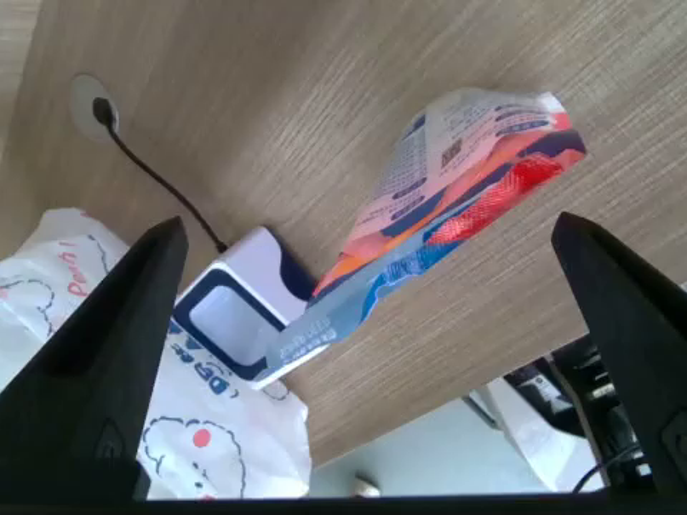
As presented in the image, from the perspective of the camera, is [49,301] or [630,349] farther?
[49,301]

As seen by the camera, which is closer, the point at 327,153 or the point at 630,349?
the point at 630,349

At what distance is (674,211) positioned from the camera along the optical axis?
0.26 m

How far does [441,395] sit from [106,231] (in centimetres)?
34.5

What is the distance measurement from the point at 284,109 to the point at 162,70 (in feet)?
0.38

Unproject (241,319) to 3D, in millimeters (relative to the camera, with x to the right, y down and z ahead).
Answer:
(-78, 48, 356)

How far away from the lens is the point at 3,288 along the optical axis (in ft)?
1.08

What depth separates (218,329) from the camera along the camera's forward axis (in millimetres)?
370

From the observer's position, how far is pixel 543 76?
0.866ft

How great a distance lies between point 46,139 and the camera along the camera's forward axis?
46.0 centimetres

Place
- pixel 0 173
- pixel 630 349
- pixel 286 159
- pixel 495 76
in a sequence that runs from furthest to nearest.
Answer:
pixel 0 173 → pixel 286 159 → pixel 495 76 → pixel 630 349

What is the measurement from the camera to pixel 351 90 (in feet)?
1.03

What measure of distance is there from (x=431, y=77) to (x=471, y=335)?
0.18 m

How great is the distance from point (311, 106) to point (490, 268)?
168 millimetres

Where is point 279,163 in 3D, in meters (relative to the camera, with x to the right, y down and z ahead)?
(-0.049, -0.072, 0.359)

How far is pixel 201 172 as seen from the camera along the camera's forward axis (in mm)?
395

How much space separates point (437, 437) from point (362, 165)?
3.995ft

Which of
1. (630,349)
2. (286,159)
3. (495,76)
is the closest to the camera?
(630,349)

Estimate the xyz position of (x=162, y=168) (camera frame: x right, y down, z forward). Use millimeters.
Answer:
(-161, -80, 411)

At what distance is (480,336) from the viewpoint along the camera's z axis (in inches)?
13.58

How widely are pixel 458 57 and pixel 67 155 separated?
387 mm

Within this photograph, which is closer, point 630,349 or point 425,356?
point 630,349

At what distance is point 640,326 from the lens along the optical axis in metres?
0.09
